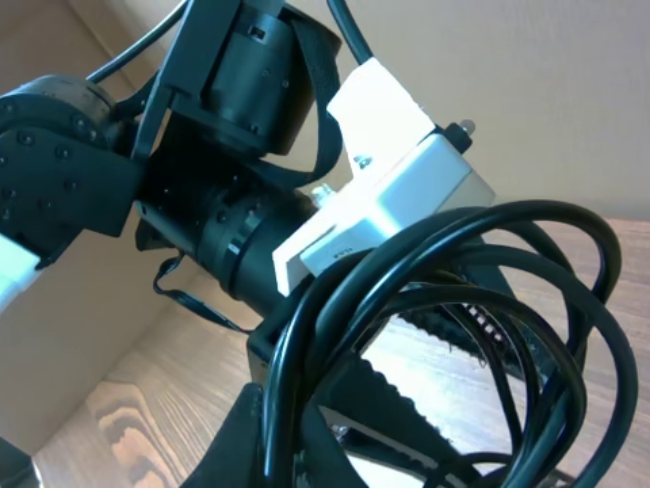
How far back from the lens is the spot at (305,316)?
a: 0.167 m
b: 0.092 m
b: 0.092 m
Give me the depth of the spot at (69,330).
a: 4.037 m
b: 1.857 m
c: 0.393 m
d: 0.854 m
d: 0.854 m
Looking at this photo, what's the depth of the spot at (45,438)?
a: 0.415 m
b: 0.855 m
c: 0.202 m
b: 0.855 m
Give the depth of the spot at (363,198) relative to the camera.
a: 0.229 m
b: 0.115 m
b: 0.115 m
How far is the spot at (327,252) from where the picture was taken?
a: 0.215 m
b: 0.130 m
b: 0.130 m
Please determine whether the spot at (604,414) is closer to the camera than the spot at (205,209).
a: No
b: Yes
a: No
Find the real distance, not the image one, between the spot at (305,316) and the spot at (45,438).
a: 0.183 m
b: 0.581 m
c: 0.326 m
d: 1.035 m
d: 1.035 m
